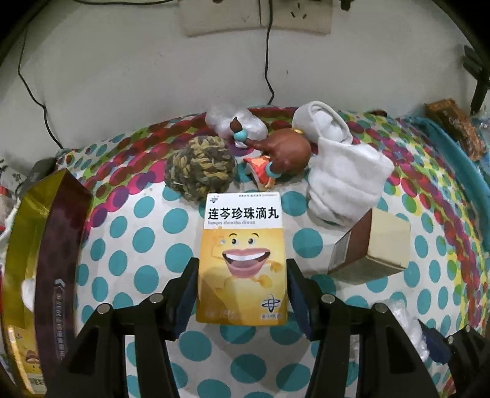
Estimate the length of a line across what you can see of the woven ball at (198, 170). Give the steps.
Actual span ≈ 5.3 cm
Edges: (170, 188), (230, 152)
Span in the image = √((230 - 170)² + (188 - 152)²) = 70 px
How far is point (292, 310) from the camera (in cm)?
11.3
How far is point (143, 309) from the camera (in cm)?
6.5
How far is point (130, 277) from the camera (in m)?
0.13
